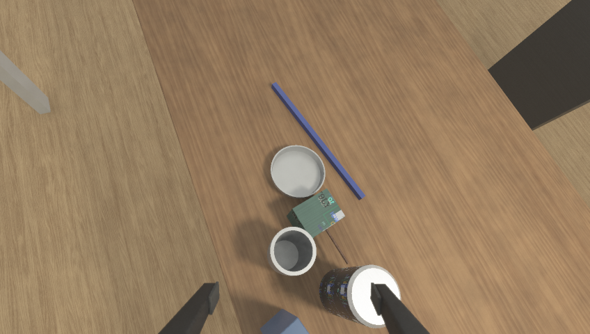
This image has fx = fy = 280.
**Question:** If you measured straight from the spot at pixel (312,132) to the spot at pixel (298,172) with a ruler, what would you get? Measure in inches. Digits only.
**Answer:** 3.2

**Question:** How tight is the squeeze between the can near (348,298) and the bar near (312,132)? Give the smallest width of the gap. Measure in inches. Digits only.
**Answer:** 4.7

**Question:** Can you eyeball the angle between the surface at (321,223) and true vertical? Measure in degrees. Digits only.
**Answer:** 90

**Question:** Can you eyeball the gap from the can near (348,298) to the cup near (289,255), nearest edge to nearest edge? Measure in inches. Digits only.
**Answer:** 1.4

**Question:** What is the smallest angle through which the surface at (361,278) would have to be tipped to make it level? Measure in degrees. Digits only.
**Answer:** 1

